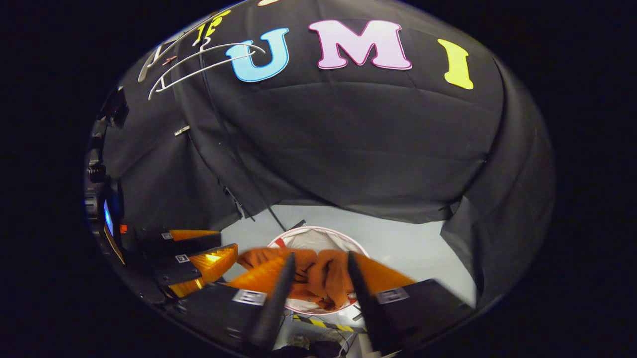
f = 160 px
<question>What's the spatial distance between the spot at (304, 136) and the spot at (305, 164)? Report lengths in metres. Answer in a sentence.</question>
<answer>The distance of the spot at (304, 136) from the spot at (305, 164) is about 0.174m.</answer>
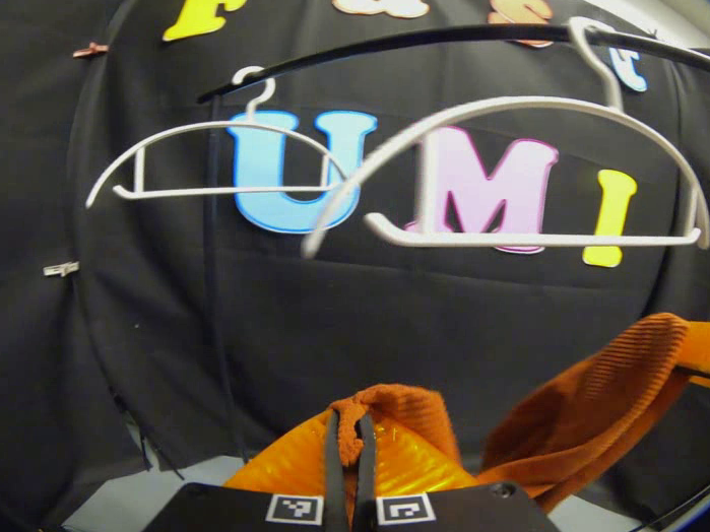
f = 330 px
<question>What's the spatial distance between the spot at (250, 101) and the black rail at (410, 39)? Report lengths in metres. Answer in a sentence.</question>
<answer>The distance of the spot at (250, 101) from the black rail at (410, 39) is about 0.536m.</answer>
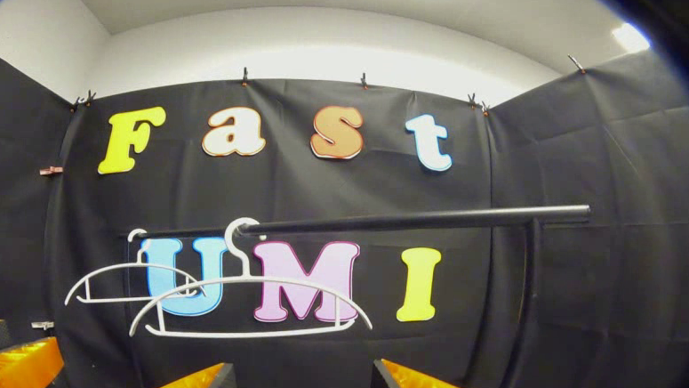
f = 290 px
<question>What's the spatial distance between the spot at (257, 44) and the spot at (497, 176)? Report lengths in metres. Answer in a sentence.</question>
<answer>The distance of the spot at (257, 44) from the spot at (497, 176) is about 1.497m.</answer>
